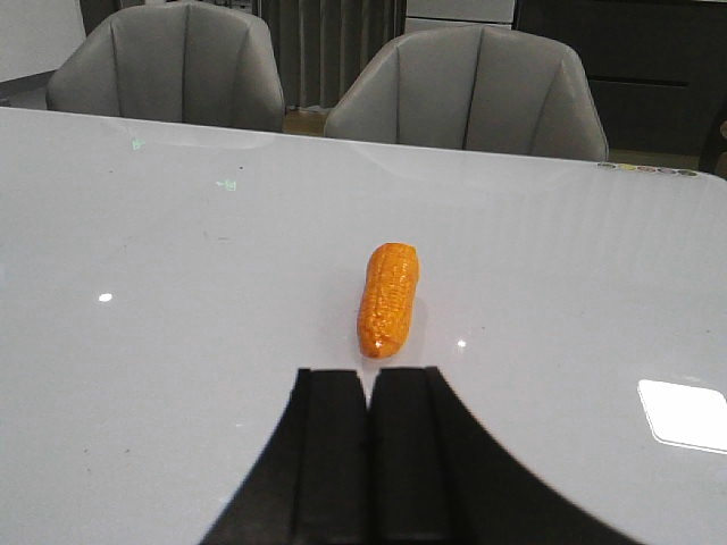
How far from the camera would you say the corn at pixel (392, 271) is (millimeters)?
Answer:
approx. 441 millimeters
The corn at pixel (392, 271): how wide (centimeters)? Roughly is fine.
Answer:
approx. 4 centimeters
